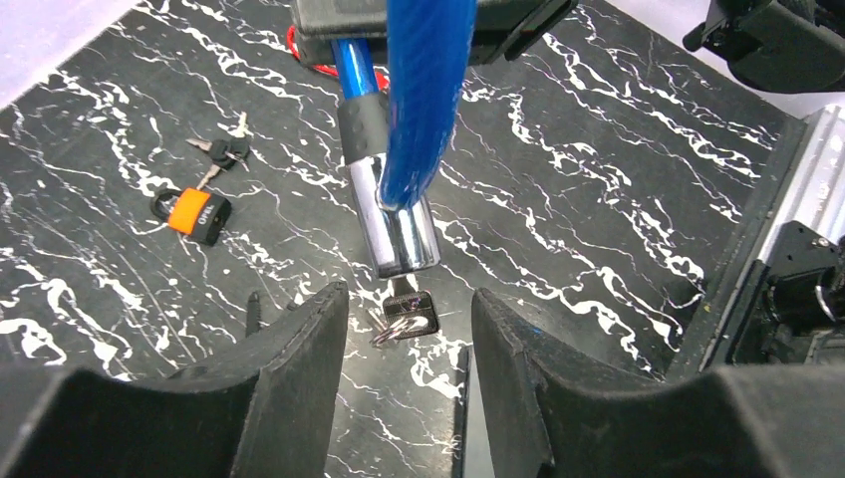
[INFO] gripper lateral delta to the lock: left: 0.20 m
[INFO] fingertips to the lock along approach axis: 0.19 m
